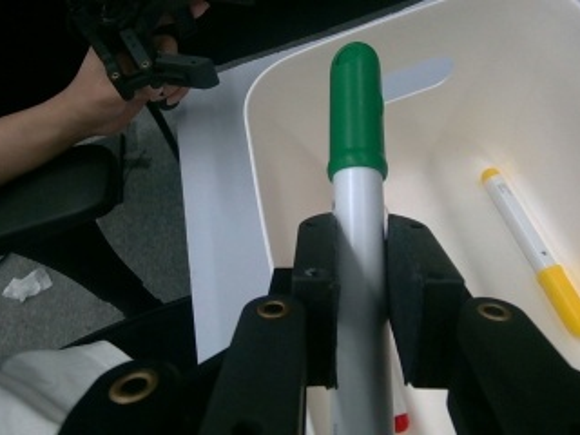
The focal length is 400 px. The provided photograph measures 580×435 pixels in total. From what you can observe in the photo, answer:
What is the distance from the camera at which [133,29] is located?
314mm

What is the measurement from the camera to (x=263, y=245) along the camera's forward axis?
1.129 ft

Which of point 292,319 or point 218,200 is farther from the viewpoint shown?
point 218,200

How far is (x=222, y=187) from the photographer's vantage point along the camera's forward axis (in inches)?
15.15

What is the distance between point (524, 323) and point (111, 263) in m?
0.542

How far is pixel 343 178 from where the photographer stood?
0.112 m

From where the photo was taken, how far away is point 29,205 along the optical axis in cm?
39.2

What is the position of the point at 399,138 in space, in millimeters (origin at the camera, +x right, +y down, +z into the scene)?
(84, -60, 295)

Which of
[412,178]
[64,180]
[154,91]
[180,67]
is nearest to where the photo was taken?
[180,67]

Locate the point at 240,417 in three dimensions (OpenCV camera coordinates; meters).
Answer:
(-0.006, 0.024, 0.048)

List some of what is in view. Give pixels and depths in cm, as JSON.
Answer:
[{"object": "yellow marker", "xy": [528, 247], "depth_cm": 26.2}, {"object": "green marker", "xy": [354, 109], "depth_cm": 12.3}]

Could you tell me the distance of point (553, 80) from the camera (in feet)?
0.718

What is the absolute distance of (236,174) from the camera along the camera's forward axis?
0.387 metres

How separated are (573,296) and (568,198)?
2.51 inches

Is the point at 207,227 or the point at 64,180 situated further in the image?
the point at 64,180

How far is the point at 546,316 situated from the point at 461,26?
19.4cm

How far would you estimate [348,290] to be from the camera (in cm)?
9.1

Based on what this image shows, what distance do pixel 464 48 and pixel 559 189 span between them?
0.375ft
